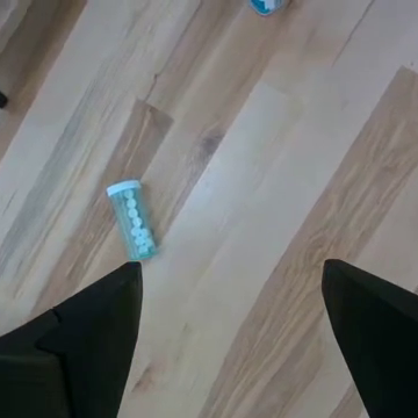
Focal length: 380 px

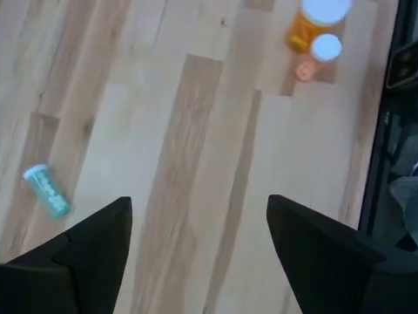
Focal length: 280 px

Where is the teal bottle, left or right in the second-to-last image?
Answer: Left.
